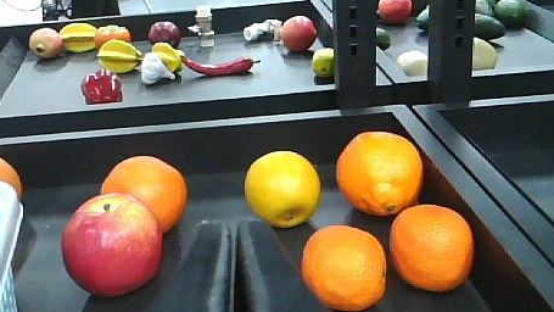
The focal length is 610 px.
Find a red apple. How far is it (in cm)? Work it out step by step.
Position in the image: (111, 243)
Endpoints: (112, 193), (112, 295)
Apparent size = 295 - 193 = 102 px
Actual size ~ 10.0 cm
Depth = focal length * actual size / apparent size = 610 * 10.0 / 102 = 59.8 cm
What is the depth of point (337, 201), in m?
0.750
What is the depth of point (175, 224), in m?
0.731
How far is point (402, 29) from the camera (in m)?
1.494
